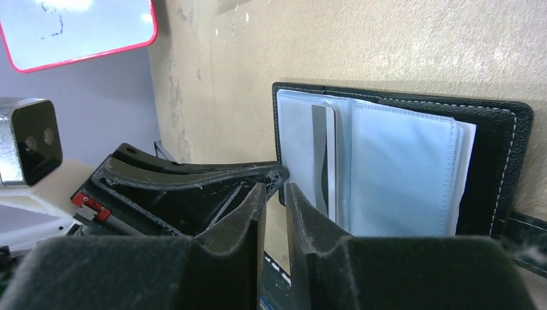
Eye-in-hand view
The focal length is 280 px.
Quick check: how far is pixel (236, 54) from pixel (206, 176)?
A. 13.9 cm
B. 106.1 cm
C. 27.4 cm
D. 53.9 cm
A
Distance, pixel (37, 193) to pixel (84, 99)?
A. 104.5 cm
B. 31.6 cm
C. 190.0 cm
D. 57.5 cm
D
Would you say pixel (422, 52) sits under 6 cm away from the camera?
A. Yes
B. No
B
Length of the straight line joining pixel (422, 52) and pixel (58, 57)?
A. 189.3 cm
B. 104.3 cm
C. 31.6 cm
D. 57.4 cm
D
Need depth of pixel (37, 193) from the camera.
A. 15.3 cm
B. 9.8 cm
A
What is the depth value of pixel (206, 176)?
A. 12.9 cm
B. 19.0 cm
B
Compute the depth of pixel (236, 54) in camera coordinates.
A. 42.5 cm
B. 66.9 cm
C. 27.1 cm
C
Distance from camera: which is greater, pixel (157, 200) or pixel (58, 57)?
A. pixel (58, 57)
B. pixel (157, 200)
A
